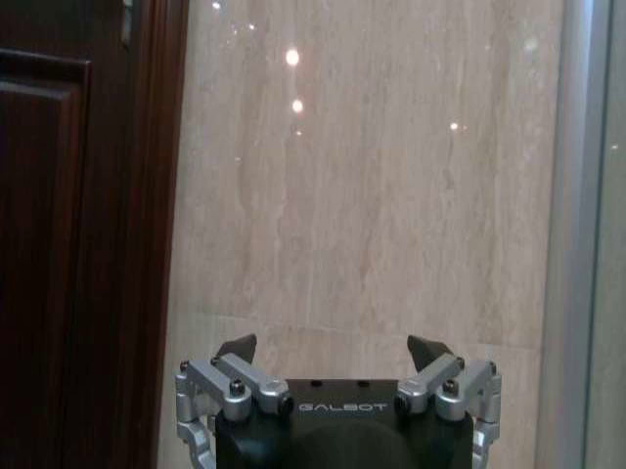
Q1. Give me the depth of the spot at column 411, row 21. Use centimeters. Reply in plain English.
A1. It's roughly 40.2 centimetres from the lens.

Q2. Estimate how far the spot at column 242, row 38 lies from the spot at column 103, row 280 in the physical scene. Use centimeters. Reply in plain English.
A2. Estimated: 32.3 centimetres.

Q3. how far apart the spot at column 411, row 21 and the spot at column 462, row 319
Use centimeters. Reply in plain English.
A3. They're about 29.1 centimetres apart.

Q4. does the spot at column 529, row 101 exceed 20 centimetres in distance from the camera
A4. Yes

Q5. dist the spot at column 430, row 136 to the spot at column 73, row 278 (centimeters)? Reply in plain English.
A5. Straight line: 52.0 centimetres.

Q6. Give me the range from the camera to the spot at column 73, row 278. Use centimeters. Reply in plain English.
A6. Depth: 45.7 centimetres.

Q7. Relative to the camera, is the spot at column 103, row 280 farther off than the spot at column 242, row 38?
A7. Yes

Q8. how far away is the spot at column 430, row 136 from the camera in this shot
Use centimeters. Reply in plain English.
A8. The camera is 40.1 centimetres from the spot at column 430, row 136.

